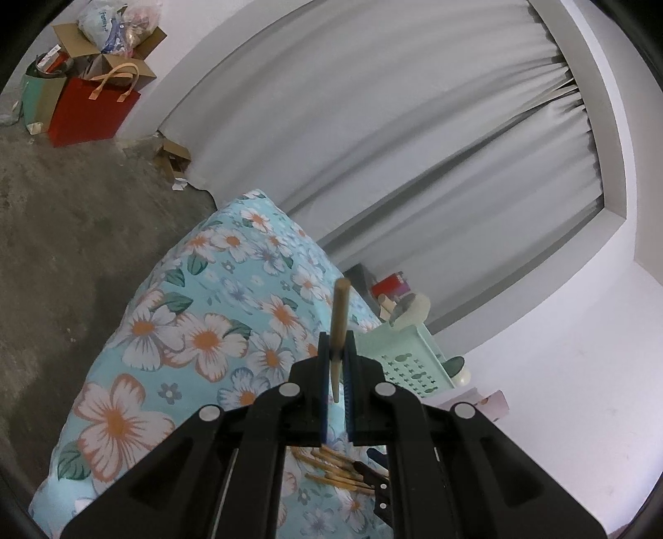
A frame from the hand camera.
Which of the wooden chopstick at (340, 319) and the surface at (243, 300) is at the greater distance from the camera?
The surface at (243, 300).
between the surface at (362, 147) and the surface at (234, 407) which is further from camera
The surface at (362, 147).
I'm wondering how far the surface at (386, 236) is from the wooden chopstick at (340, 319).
122.0 cm.
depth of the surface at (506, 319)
124.6 cm.
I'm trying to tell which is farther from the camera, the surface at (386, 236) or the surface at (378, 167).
The surface at (386, 236).
